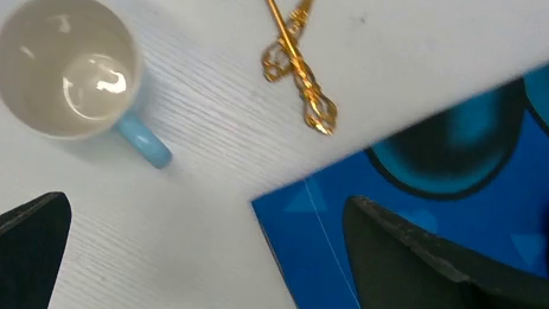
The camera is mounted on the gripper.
Prompt: Robot self-check: advance 8.3 centimeters in gripper direction; still short of the mug located at (68,65)? (Y/N)
Response: Y

Prompt: Looking at the image, how far left or right of the fingertips is the mug located at (68,65)? Answer in a sentence.
Response: Measured sideways from the fingers, the position of the mug located at (68,65) is 11.0 centimeters to the left.

